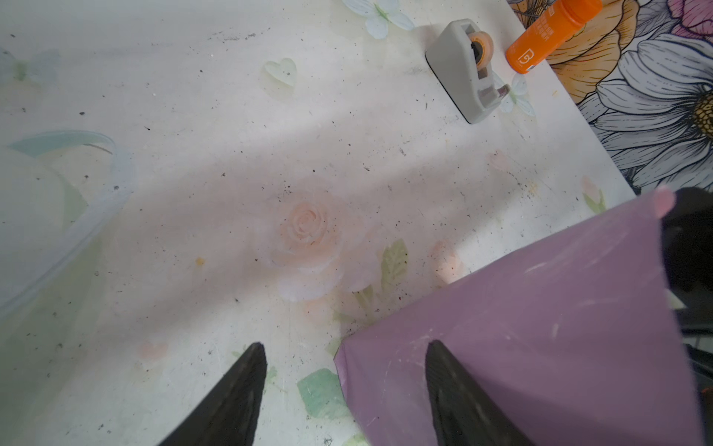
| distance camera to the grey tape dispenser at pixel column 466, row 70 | 321mm |
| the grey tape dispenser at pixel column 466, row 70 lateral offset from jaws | 157mm right |
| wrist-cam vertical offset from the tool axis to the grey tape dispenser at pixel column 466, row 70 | 98mm up |
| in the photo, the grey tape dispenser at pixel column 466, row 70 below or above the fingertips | above |
